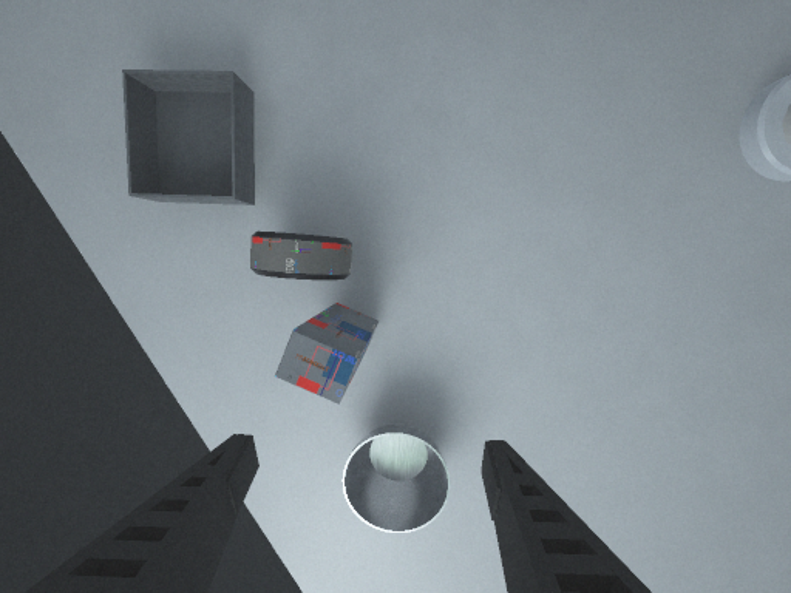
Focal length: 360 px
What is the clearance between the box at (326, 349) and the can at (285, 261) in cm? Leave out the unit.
2.8
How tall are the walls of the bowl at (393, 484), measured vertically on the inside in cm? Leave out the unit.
4.8
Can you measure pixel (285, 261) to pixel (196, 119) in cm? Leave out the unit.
19.3
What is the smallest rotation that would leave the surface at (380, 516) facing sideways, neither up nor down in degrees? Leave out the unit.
10
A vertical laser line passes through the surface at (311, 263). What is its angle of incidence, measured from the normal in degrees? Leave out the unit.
27
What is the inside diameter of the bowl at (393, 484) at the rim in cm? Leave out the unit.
9.4
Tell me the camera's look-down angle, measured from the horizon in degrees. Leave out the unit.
82
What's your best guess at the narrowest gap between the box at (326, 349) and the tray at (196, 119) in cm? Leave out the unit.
12.5
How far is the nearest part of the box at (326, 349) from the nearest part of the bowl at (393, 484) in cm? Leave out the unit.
6.4
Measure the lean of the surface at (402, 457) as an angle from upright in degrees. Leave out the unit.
90
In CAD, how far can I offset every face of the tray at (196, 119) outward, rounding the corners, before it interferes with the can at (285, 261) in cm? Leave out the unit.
3.7
